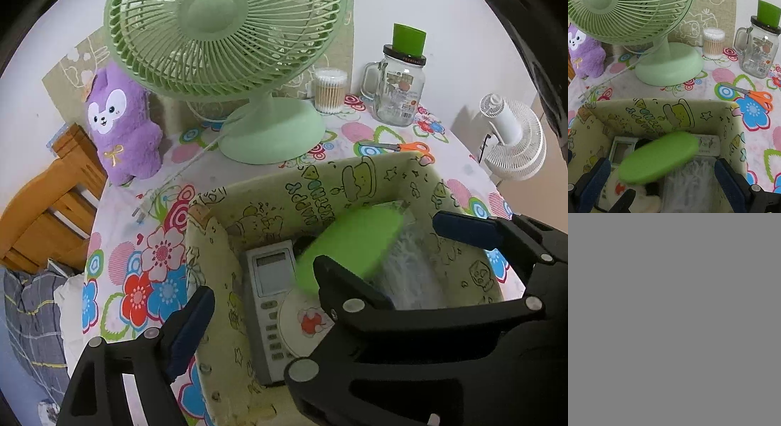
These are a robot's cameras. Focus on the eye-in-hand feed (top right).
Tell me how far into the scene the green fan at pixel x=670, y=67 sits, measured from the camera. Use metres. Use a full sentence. The z-distance from the camera to the green fan at pixel x=670, y=67 is 0.297m.
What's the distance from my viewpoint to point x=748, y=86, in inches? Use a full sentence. From where the picture was taken, point x=748, y=86 is about 10.6in away.
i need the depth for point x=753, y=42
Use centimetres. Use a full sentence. The distance between the lens and point x=753, y=42 is 23.0cm.
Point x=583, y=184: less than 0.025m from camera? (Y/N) N
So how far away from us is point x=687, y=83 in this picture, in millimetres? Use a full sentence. Point x=687, y=83 appears at a camera distance of 289mm.
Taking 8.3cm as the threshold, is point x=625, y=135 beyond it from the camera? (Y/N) Y
